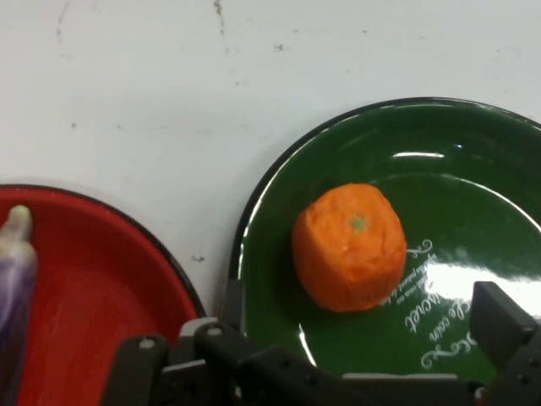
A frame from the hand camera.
pixel of the green plate	(279, 245)
direct distance point (496, 71)–point (157, 307) (centimeters)	26.2
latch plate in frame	no
point (29, 392) distance from lens (centimeters)	26.6
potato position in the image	not in view
the red plate at (93, 314) z-depth (centimeters)	28.0
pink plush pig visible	no
